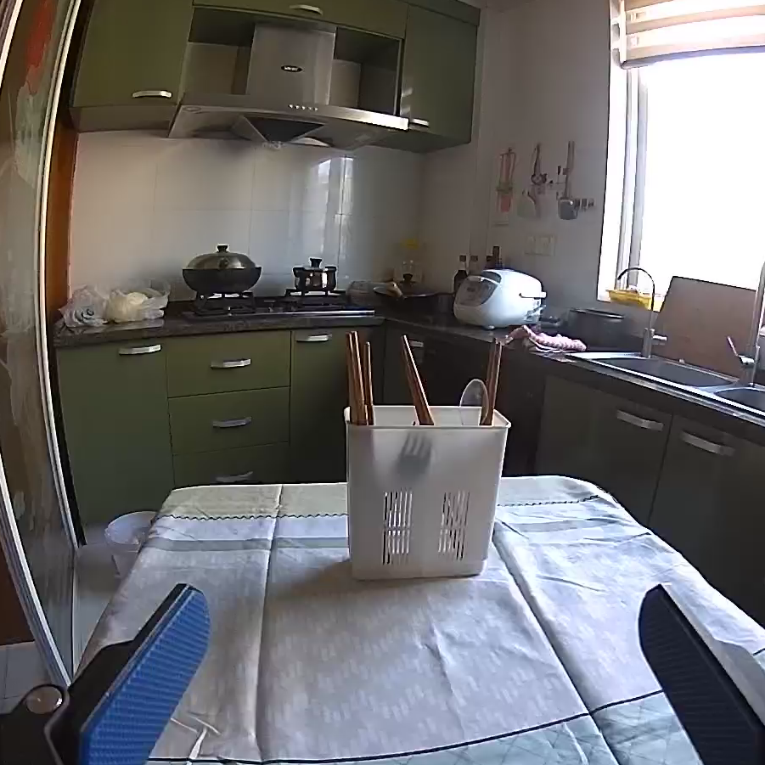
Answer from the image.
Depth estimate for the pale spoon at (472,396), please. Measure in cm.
49.9 centimetres
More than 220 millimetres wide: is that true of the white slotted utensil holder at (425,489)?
No
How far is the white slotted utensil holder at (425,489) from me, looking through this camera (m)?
0.462 metres
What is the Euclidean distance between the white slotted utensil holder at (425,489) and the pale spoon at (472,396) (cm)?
10.4 centimetres
